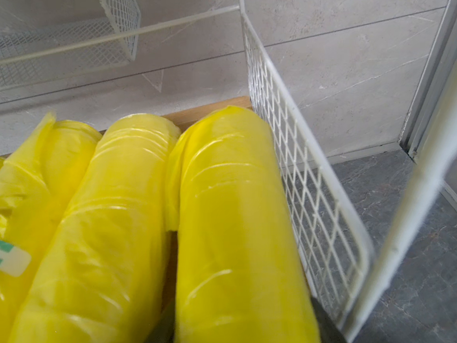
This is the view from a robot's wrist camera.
Query: If the frame stays fixed, which way must the picture move to put the yellow roll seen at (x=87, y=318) in the centre, right or left?
Result: Right.
Query: Which of the gripper's sides, left or right, faces the yellow roll from the wrist camera's view?
Result: Left.
